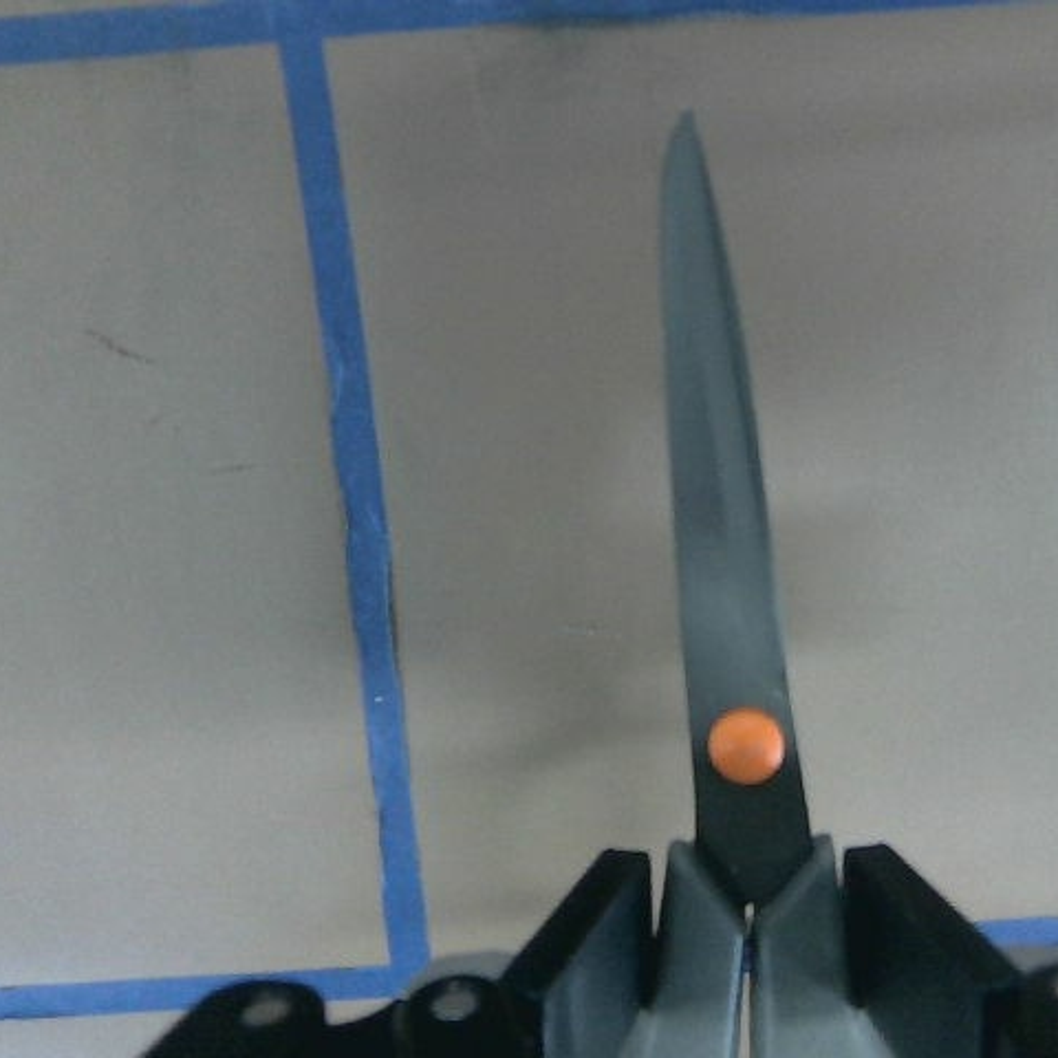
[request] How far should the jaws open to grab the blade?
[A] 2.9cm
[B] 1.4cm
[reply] B
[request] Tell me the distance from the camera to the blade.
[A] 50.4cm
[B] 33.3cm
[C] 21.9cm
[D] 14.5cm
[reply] D
